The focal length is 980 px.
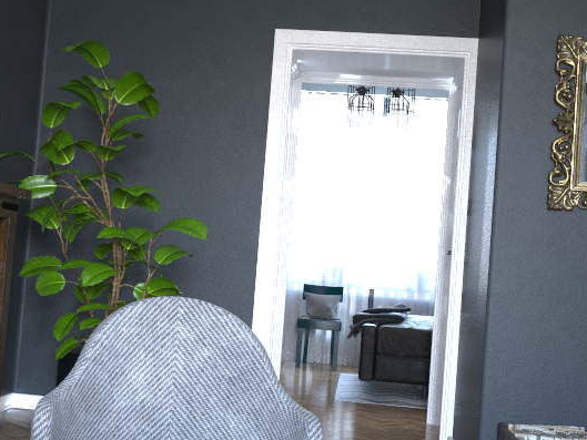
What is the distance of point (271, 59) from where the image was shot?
5635 millimetres

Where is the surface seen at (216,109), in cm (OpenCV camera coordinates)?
(-44, -64, 564)

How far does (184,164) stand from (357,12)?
51.7 inches

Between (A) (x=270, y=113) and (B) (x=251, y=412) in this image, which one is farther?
(A) (x=270, y=113)

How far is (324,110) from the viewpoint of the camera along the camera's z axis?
10190mm

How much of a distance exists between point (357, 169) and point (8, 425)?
5.73 metres

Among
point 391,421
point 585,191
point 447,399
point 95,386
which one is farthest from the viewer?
point 391,421

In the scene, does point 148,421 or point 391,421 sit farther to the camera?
point 391,421

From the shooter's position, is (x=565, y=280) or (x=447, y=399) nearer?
(x=565, y=280)

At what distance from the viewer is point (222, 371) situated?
8.02 ft

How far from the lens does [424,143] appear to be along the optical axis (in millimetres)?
10110

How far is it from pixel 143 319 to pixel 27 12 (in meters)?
3.47

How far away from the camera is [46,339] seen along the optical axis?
563 centimetres

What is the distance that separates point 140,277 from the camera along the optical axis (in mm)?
5613

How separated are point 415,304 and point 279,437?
307 inches

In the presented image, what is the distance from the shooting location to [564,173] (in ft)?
14.3

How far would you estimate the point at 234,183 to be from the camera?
5607 millimetres

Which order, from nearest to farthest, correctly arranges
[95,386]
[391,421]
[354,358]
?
[95,386]
[391,421]
[354,358]

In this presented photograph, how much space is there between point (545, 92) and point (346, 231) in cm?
577

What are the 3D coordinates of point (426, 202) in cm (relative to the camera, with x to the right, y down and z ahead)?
(134, -18, 1003)

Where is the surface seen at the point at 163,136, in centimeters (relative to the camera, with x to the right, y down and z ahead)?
(-75, -48, 565)

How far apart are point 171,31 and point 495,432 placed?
291cm

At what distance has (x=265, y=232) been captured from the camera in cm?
554
